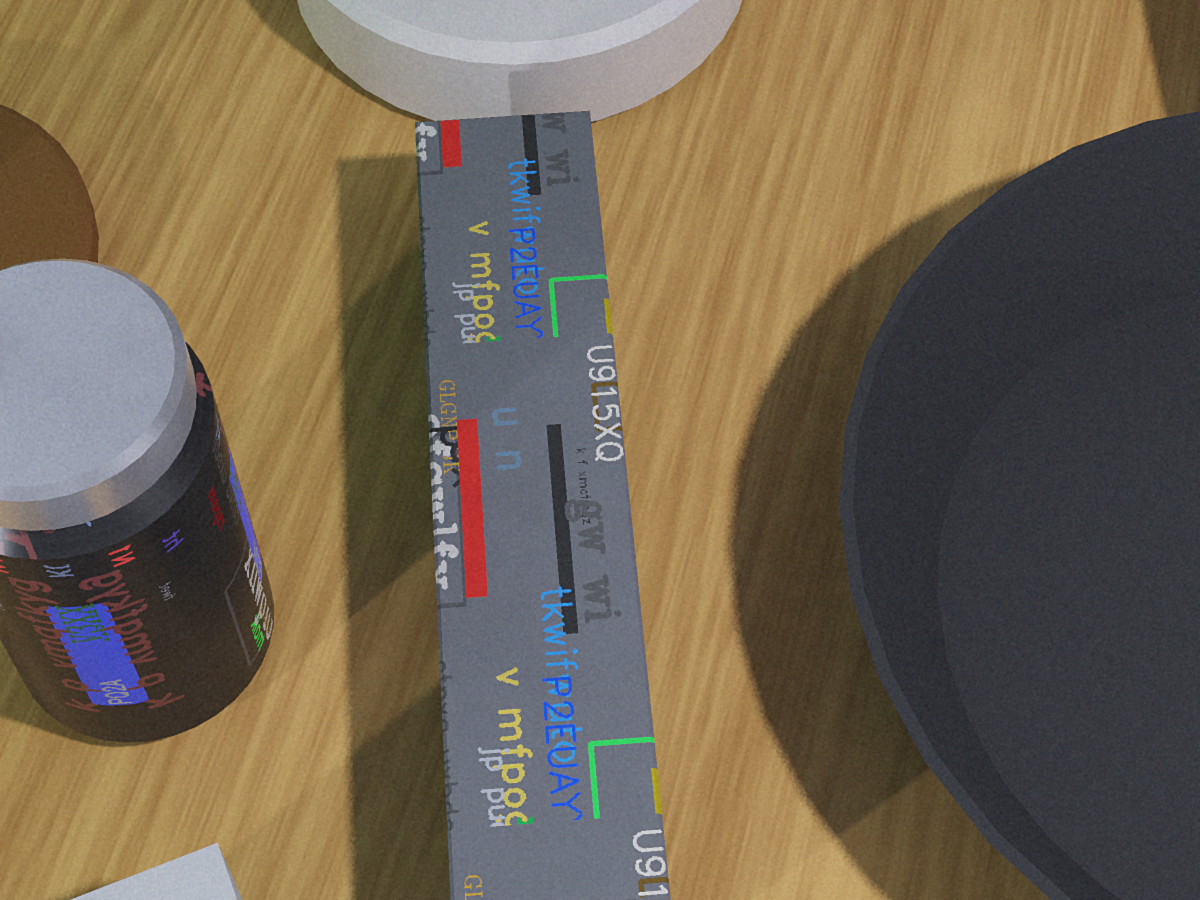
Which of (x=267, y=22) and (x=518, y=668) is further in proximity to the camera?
(x=267, y=22)

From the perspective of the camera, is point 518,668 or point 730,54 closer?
point 518,668

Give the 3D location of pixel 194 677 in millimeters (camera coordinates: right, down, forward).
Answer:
(-89, 50, 464)

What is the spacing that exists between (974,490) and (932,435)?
0.02 m

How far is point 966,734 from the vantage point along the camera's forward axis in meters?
0.47

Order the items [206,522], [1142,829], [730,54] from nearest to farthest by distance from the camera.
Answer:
[206,522] → [1142,829] → [730,54]

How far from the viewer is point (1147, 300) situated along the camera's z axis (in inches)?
21.39

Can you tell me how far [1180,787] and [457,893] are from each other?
0.17m

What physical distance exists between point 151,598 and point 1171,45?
0.34 meters

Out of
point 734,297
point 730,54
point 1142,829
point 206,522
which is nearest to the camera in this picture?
point 206,522

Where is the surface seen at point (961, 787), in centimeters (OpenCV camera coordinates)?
(7.4, 6.9, 43.1)

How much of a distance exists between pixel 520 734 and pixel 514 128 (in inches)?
6.48

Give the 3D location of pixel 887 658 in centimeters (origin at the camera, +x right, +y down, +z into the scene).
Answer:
(6.1, 4.4, 44.7)

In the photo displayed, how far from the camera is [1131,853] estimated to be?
0.47m

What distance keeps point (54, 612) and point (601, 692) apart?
11.4 centimetres

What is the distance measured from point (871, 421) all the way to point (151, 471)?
168mm

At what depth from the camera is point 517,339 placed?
49.6 centimetres

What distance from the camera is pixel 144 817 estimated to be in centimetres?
47.7

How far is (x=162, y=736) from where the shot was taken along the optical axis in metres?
0.48

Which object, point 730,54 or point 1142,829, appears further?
point 730,54

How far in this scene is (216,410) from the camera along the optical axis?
0.43 metres

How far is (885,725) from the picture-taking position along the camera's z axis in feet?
1.60

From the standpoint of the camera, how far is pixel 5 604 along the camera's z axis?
0.43 meters
